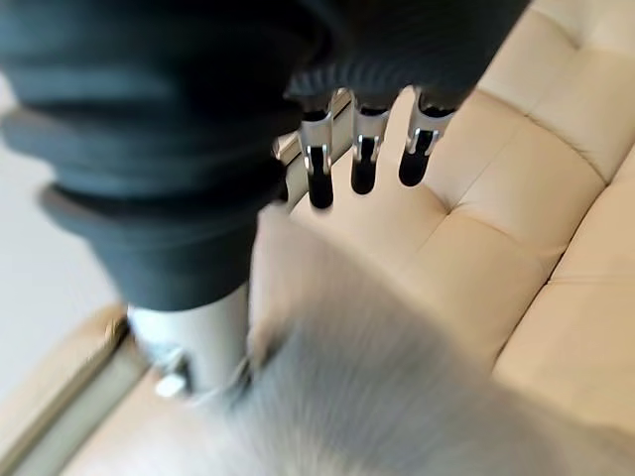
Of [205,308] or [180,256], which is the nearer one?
[180,256]

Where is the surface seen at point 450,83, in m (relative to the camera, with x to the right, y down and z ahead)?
(0.032, -0.037, 0.068)

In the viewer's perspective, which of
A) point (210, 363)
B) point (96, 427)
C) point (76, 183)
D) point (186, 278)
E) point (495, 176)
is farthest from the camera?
point (495, 176)

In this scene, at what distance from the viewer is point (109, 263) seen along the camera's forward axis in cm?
7.2

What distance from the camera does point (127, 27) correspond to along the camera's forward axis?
0.136 ft

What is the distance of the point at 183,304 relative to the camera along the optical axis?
0.294ft

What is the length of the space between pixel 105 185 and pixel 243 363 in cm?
10.5

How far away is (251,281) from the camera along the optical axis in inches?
4.28

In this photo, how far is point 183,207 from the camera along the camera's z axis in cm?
6.0

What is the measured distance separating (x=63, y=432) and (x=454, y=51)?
519 mm

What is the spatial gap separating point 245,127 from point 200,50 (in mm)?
15

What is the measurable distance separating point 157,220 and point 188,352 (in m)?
0.07

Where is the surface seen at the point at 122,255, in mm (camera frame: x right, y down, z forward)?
(-39, 0, 67)

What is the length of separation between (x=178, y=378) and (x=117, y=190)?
0.09 m

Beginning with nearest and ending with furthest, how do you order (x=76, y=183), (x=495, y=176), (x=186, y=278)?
(x=76, y=183) < (x=186, y=278) < (x=495, y=176)

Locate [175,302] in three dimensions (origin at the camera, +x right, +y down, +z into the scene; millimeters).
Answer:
(-36, 14, 88)

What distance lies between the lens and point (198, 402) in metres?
0.14

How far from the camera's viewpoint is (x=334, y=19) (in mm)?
53

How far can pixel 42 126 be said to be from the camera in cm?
5.0

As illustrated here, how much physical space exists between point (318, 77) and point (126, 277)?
64mm

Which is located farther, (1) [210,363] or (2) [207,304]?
(1) [210,363]

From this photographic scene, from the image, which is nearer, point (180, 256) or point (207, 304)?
point (180, 256)

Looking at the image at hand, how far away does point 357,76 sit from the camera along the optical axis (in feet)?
0.22
